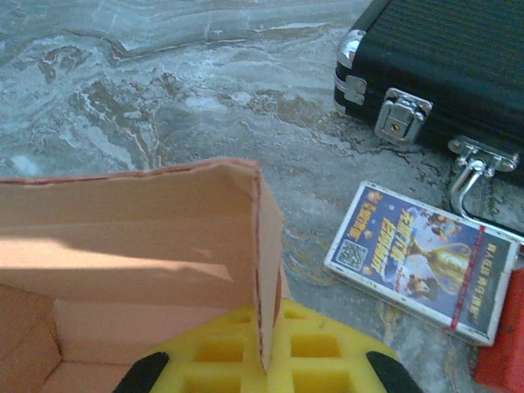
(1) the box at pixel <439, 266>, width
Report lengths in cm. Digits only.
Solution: 6.1
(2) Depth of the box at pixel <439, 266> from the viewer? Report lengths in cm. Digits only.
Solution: 17.0
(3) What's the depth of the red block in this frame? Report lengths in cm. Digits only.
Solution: 14.4
